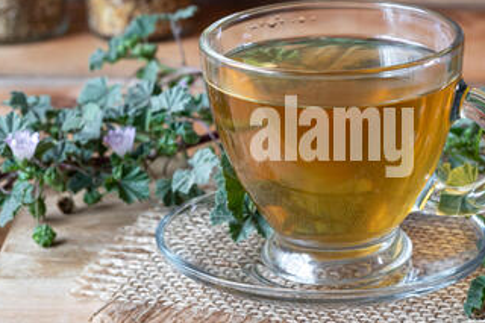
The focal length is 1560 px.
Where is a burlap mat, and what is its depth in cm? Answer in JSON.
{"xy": [285, 322], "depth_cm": 60.5}
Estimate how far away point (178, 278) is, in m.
0.640
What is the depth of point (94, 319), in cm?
61.1
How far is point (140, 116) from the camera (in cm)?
72.8
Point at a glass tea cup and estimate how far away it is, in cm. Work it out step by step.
Pixel: (349, 132)
Opposite edges: (228, 17), (473, 214)
Size in the image = sqrt((473 - 228)**2 + (214 - 17)**2) = 314 px
Real size ~ 12.7 cm
Depth = focal length * real size / size in the image = 1560 * 12.7 / 314 = 63.1 cm
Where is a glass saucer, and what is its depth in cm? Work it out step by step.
Pixel: (256, 279)
Opposite edges: (159, 249), (481, 261)
Size in the image = sqrt((481 - 159)**2 + (261 - 249)**2) = 322 px
Real size ~ 13.4 cm
Depth = focal length * real size / size in the image = 1560 * 13.4 / 322 = 64.9 cm
